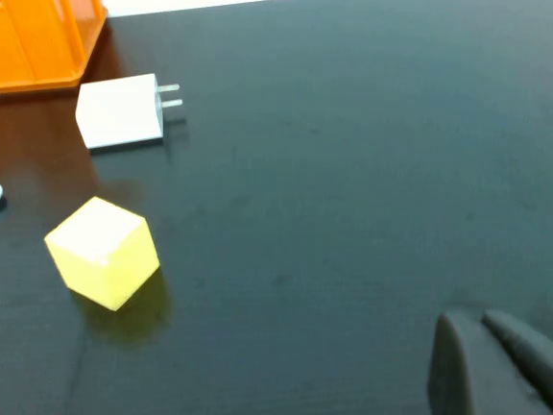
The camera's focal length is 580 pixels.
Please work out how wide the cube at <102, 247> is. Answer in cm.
5.0 centimetres
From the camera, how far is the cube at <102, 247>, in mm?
274 millimetres
